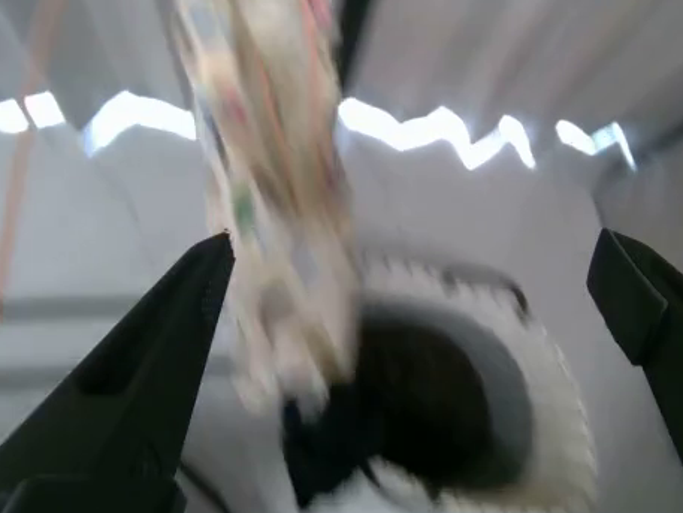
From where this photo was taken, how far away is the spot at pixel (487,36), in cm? 102.5 cm
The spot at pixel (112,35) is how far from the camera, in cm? 100.1 cm
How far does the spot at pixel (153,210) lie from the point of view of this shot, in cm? 117.9 cm
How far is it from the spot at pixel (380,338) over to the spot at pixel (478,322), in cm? 25.2 cm
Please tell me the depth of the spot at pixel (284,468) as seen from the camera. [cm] 104.6 cm
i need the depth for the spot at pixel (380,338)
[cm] 105.4 cm
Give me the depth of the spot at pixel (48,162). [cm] 117.6 cm
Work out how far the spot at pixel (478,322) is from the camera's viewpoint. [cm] 87.2 cm
